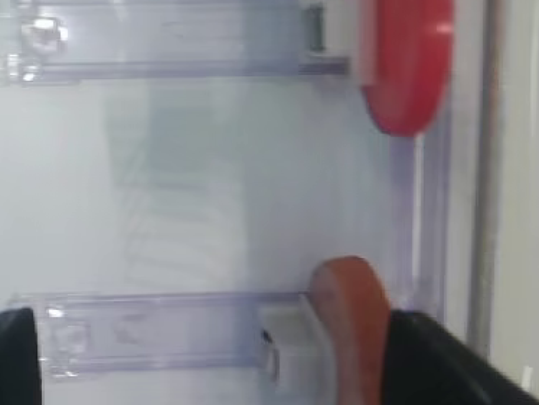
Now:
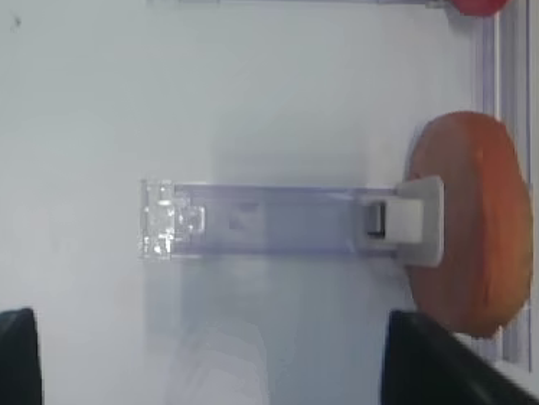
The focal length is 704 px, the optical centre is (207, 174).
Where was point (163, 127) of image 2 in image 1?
[26, 239]
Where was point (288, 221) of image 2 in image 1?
[179, 330]
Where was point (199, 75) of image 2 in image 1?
[64, 176]
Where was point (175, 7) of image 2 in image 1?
[25, 96]
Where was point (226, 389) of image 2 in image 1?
out of view
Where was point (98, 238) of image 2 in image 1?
out of view
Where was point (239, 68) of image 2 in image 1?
[112, 164]
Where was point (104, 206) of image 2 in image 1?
out of view
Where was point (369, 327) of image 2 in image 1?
out of view
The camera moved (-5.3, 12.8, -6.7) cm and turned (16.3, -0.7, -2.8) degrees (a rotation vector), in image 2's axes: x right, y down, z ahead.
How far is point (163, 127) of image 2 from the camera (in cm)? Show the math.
Match in image 1: (26, 239)
Lens distortion: small
Corrected for the turn = (26, 239) rotated by (-16.3, 0.7, 2.8) degrees = (15, 442)
Disparity in y = 442 - 127 = 315 px
Pixels from centre = 442 - 174 = 268 px
Depth = (focal length * move down - pixels from centre * move ahead) / disparity = (704 * 12.8 - 268 * (-6.7)) / 315 = (9011.2 - (-1795.6)) / 315 = 10806.8 / 315 = 34.3 cm
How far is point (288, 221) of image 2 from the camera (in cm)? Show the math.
Match in image 1: (179, 330)
Lens distortion: small
Corrected for the turn = (179, 330) rotated by (-16.3, 0.7, 2.8) degrees = (171, 559)
Disparity in y = 559 - 221 = 338 px
Pixels from centre = 559 - 174 = 385 px
Depth = (focal length * move down - pixels from centre * move ahead) / disparity = (704 * 12.8 - 385 * (-6.7)) / 338 = (9011.2 - (-2579.5)) / 338 = 11590.7 / 338 = 34.3 cm
